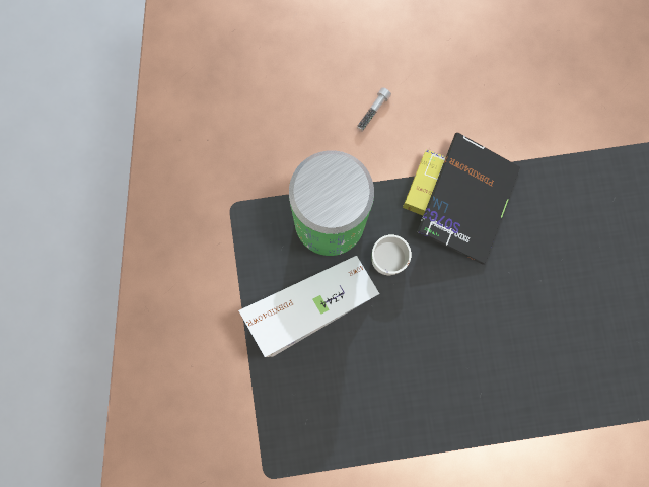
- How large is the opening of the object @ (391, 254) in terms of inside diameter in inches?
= 1.3
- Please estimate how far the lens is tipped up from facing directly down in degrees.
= 9
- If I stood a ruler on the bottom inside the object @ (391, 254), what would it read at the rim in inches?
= 1.0
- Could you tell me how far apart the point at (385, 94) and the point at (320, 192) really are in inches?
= 7.0
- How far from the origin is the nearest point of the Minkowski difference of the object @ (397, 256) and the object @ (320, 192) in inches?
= 0.6
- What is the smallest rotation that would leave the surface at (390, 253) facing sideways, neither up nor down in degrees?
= 90
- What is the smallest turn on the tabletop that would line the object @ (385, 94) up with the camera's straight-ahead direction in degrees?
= 34
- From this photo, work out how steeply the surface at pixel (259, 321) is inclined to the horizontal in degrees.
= 38
